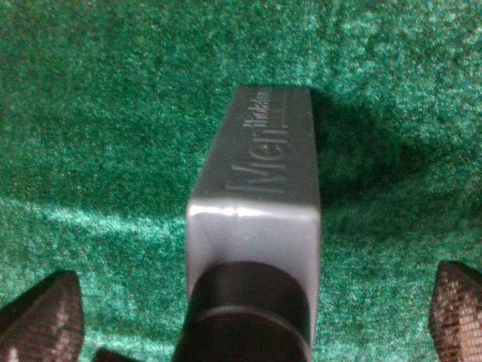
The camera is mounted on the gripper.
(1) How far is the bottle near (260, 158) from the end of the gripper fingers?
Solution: Approximately 3.9 cm.
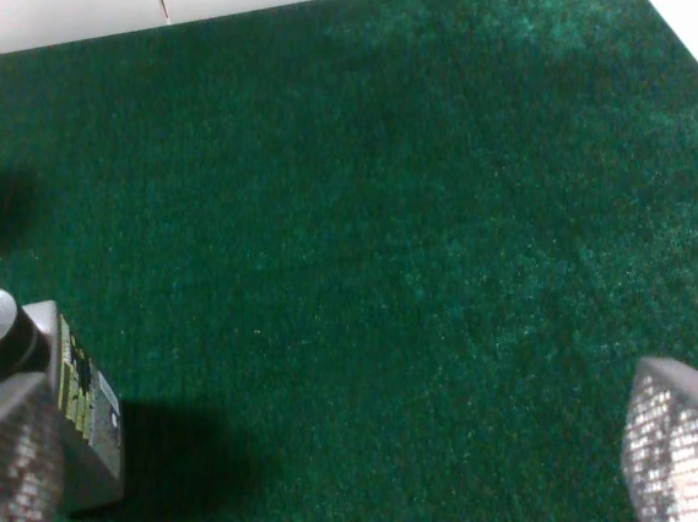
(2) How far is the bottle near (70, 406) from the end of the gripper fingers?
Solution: Approximately 24.1 cm.
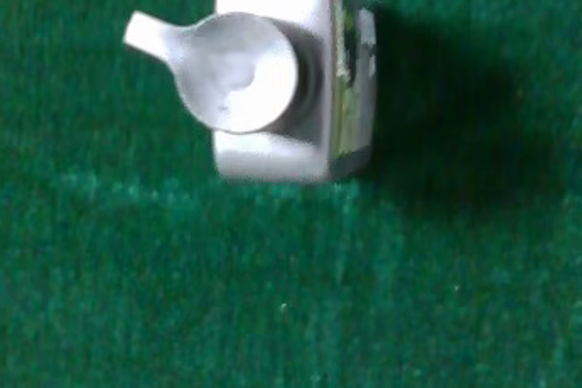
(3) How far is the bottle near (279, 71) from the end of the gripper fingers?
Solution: Approximately 14.1 cm.
